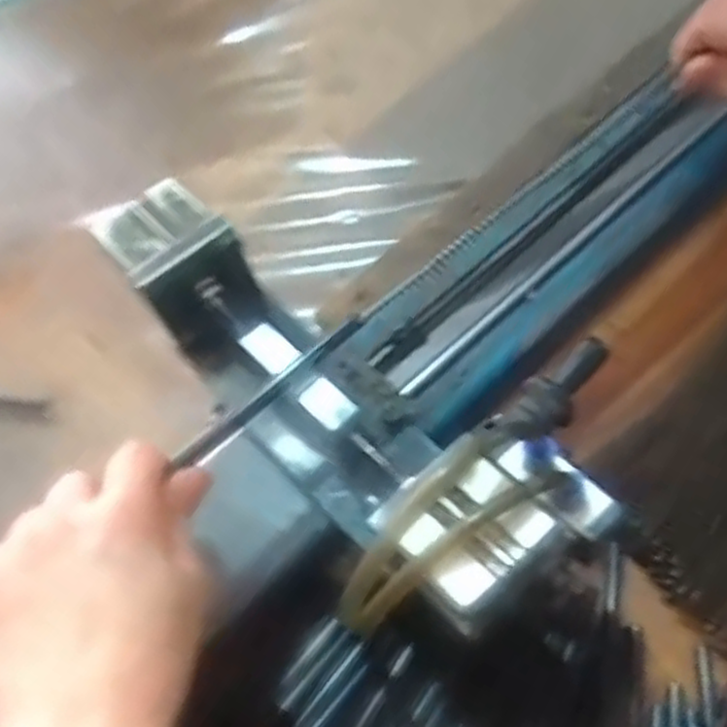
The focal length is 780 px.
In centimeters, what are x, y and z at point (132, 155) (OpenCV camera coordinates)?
(-18.1, -16.5, 66.7)

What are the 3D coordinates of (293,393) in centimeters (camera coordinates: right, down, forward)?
(-3.1, 1.5, 36.9)

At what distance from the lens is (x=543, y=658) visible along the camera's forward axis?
402mm

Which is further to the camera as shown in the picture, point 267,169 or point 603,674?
point 267,169

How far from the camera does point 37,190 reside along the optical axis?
65.7cm

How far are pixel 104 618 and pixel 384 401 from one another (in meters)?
0.184

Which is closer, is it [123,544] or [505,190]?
[123,544]

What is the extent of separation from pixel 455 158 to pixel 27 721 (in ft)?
1.490

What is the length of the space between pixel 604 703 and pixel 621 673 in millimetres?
19

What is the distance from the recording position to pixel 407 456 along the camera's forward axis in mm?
378

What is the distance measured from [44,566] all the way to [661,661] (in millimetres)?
307

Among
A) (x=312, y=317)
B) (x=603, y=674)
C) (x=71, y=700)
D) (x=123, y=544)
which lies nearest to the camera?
(x=71, y=700)

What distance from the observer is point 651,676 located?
15.39 inches

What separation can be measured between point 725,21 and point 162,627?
396 millimetres

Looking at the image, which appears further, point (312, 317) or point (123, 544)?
point (312, 317)

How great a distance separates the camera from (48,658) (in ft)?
0.861

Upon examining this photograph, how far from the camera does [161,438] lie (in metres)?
0.559

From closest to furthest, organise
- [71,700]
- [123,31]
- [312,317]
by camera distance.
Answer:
[71,700]
[312,317]
[123,31]

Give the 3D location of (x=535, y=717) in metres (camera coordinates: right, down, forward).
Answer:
(0.089, 0.185, 0.384)

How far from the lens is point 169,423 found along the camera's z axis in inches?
22.11

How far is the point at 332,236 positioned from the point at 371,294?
0.075 meters

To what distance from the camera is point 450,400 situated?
16.26 inches

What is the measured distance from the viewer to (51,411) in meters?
0.552
